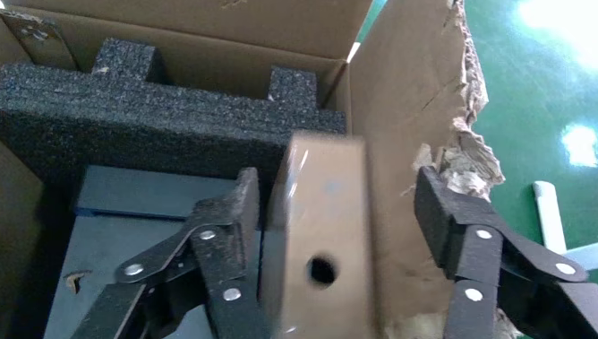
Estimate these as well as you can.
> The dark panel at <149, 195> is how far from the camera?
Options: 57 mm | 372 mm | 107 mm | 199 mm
372 mm
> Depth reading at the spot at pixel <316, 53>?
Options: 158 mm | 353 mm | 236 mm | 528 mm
353 mm
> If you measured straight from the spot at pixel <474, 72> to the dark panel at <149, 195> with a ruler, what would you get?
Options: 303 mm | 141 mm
303 mm
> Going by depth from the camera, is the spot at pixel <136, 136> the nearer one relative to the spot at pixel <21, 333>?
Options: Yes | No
Yes
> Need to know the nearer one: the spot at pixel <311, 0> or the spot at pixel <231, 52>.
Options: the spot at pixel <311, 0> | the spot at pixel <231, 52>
the spot at pixel <311, 0>
